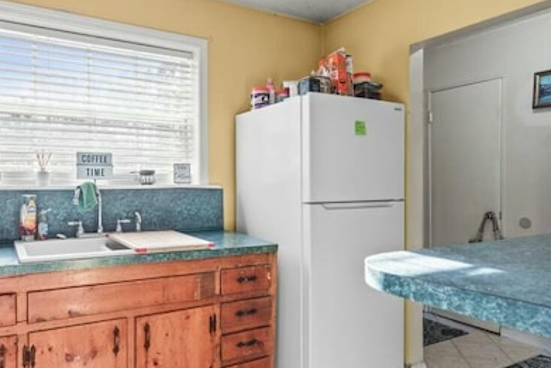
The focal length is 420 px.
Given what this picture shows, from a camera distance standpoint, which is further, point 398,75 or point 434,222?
point 434,222

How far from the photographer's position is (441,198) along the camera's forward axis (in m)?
4.04

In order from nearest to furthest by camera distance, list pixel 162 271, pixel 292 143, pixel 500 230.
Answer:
pixel 162 271 → pixel 292 143 → pixel 500 230

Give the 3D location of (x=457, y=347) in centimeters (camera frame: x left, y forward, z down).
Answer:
(-132, 325, 121)

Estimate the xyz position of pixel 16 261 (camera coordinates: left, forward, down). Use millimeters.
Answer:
(1040, 1575, 311)

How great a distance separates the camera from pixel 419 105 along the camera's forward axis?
9.16 feet

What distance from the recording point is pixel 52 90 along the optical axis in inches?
88.7

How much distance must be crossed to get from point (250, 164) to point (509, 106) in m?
2.27

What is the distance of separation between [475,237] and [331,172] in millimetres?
2042

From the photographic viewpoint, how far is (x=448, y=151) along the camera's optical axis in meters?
3.98

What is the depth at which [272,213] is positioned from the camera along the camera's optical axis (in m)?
2.46

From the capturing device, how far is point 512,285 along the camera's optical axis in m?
0.57

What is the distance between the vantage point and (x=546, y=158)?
342 centimetres

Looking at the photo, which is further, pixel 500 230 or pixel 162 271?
pixel 500 230

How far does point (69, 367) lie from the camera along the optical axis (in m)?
1.66

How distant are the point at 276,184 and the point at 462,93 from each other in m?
2.31

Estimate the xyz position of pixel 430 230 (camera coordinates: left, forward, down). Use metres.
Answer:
(-1.42, 4.10, 0.44)

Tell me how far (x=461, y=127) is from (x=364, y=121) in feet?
6.04

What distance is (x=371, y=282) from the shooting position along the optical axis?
65cm

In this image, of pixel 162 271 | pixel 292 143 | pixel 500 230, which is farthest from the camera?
pixel 500 230

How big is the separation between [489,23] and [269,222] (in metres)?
1.58

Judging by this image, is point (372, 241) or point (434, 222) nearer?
point (372, 241)

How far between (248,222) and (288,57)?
127 centimetres
